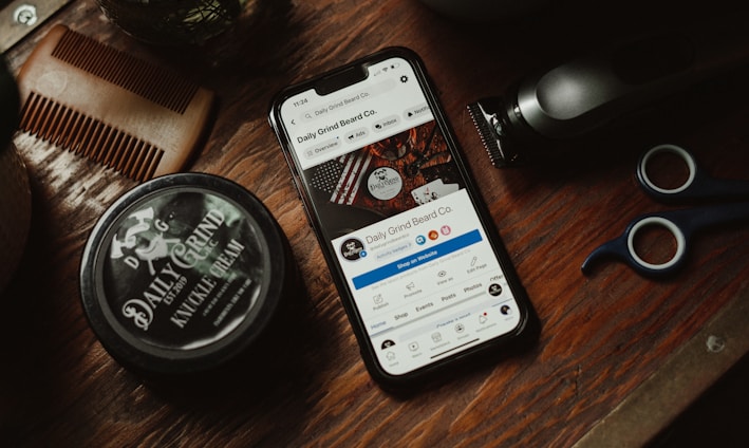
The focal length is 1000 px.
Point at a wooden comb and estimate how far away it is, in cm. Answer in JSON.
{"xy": [111, 106], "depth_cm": 44.2}
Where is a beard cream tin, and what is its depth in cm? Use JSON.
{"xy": [184, 275], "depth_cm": 40.0}
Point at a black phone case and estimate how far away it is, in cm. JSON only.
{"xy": [478, 202], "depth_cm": 44.1}
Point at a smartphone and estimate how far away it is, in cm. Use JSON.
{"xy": [399, 219], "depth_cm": 44.0}
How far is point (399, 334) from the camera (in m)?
0.430
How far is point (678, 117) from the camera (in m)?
0.449
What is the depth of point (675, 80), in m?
0.414
